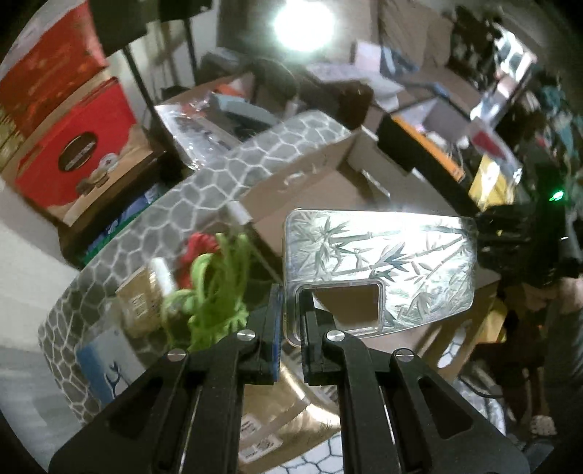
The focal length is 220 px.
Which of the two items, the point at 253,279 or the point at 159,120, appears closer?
the point at 253,279

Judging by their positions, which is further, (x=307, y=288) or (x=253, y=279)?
(x=253, y=279)

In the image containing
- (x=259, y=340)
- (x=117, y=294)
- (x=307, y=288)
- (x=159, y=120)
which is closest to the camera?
(x=259, y=340)

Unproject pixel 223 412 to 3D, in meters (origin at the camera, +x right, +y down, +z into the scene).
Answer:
(-0.017, 0.045, 0.042)

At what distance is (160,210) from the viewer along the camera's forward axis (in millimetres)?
235

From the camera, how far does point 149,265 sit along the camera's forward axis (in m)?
0.171

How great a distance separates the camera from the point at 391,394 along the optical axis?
5.6 centimetres

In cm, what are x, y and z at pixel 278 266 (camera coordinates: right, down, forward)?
(-1.1, 3.1, 22.0)

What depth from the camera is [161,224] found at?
0.228 m

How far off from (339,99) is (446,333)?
48.9cm

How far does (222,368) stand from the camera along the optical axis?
2.32 inches

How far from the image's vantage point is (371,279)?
11.5cm

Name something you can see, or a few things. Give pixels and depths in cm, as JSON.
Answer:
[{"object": "phone case", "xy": [378, 269], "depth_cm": 11.7}, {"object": "open cardboard box", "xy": [328, 182], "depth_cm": 26.8}, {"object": "small carton", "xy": [136, 302], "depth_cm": 16.4}]

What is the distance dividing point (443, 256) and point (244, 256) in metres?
0.151

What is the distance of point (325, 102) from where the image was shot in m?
0.462

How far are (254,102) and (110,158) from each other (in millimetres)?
420

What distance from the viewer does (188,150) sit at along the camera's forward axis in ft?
1.455

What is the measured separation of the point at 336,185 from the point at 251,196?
11.9cm
